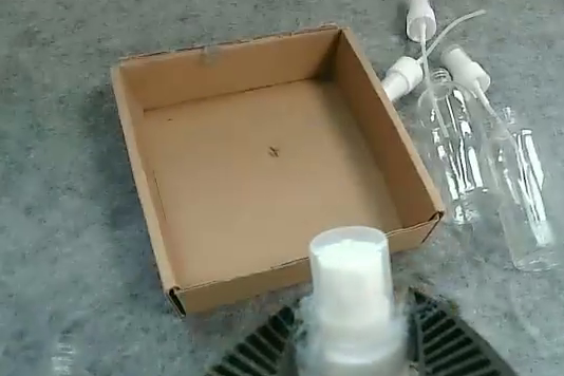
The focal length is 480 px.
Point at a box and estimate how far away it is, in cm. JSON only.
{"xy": [265, 165], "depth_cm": 30.8}
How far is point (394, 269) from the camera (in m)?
0.289
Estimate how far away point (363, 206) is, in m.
0.302
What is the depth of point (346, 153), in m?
0.319
